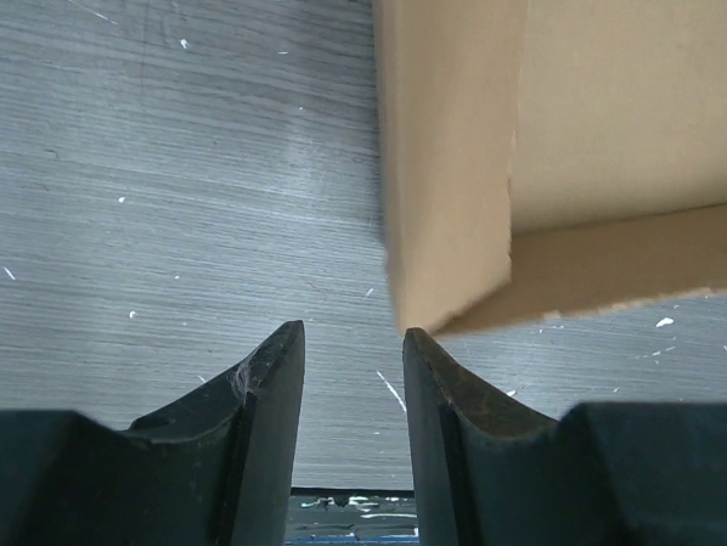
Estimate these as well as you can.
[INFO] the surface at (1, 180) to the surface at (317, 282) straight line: 144 mm.
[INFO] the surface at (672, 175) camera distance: 234 mm.
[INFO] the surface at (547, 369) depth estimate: 310 mm.
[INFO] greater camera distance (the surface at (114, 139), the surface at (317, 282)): The surface at (317, 282).
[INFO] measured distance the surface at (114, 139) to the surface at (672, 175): 257 mm.
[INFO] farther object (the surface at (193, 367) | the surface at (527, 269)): The surface at (193, 367).
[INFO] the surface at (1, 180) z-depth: 194 mm.
